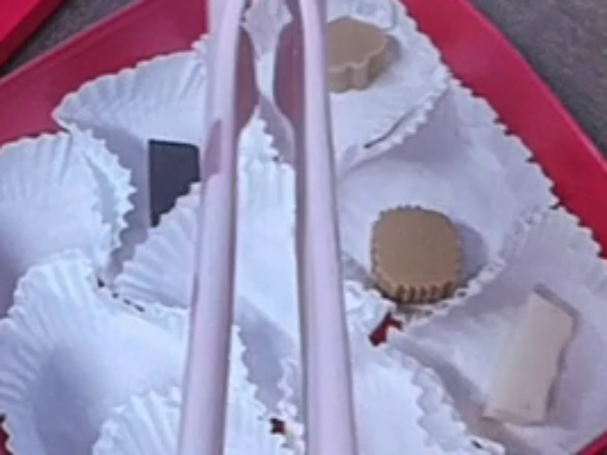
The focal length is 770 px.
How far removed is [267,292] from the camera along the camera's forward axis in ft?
0.748

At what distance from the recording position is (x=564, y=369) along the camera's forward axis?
215mm

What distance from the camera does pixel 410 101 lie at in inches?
10.23

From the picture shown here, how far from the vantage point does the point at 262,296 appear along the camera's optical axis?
0.228m

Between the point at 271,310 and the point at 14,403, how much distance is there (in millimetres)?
82

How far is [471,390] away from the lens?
0.221 meters

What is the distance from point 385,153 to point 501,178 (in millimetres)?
38

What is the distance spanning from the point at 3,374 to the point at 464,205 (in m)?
0.153

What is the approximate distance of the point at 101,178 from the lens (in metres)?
0.244

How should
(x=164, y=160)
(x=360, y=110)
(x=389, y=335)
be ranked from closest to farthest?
(x=389, y=335)
(x=164, y=160)
(x=360, y=110)

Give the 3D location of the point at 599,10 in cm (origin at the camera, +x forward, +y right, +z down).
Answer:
(28.9, 11.9, -8.9)

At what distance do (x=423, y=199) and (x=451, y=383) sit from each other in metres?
0.061

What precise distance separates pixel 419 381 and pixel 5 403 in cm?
12.0

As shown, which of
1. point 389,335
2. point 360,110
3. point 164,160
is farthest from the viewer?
point 360,110

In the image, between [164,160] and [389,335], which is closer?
[389,335]

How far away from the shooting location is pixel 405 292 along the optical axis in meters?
0.226

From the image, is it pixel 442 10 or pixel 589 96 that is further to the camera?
pixel 589 96

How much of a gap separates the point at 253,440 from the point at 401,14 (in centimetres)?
15.2

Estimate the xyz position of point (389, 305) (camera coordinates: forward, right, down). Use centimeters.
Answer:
(22.5, 2.5, 2.3)

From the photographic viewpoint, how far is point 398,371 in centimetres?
21.1

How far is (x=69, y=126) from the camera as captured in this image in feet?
0.804

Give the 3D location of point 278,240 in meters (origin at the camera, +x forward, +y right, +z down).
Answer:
(0.234, -0.008, 0.004)
